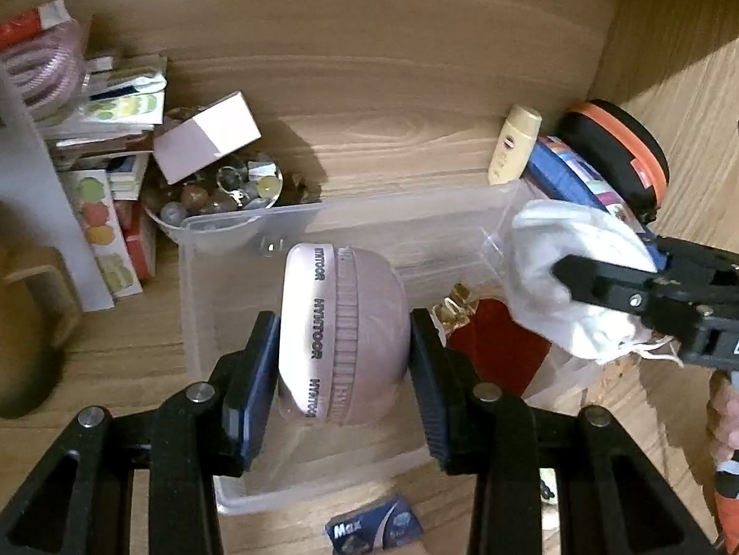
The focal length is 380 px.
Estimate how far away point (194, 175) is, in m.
0.250
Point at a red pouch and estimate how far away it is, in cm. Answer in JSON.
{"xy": [500, 351], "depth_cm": 22.5}
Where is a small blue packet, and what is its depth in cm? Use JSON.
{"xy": [374, 532], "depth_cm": 14.8}
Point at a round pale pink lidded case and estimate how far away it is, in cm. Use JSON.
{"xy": [343, 338], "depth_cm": 9.3}
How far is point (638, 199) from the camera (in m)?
0.315
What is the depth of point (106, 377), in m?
0.195
